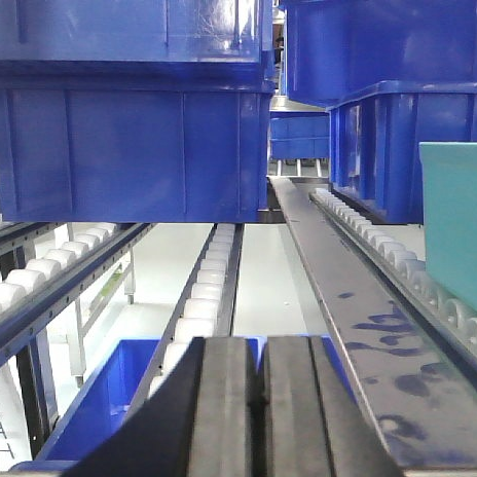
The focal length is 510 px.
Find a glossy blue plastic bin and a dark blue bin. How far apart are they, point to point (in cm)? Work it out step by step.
Glossy blue plastic bin: at (346, 45), depth ≈ 81.0 cm
Dark blue bin: at (118, 149), depth ≈ 58.8 cm
Offset across the image ≈ 36.6 cm
Depth offset = 81.0 - 58.8 = 22.2 cm
Straight-line distance = √(offset across the image² + depth offset²) = √(36.6² + 22.2²) = 42.8 cm
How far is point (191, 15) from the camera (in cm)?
48.5
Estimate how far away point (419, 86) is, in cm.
57.6
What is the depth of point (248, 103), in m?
0.579
